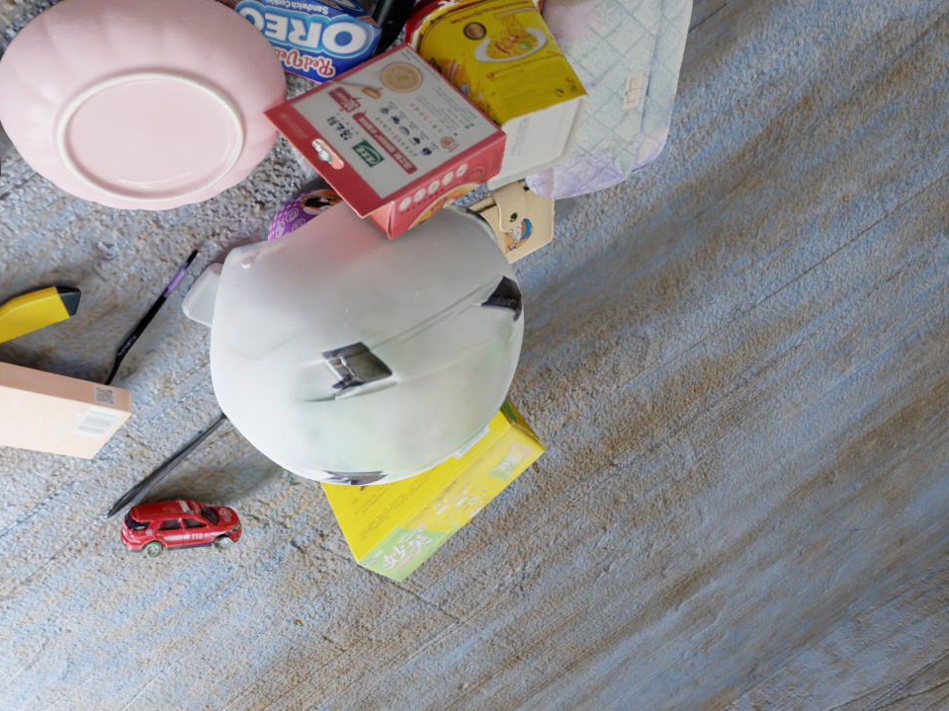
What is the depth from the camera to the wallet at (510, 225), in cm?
85.5
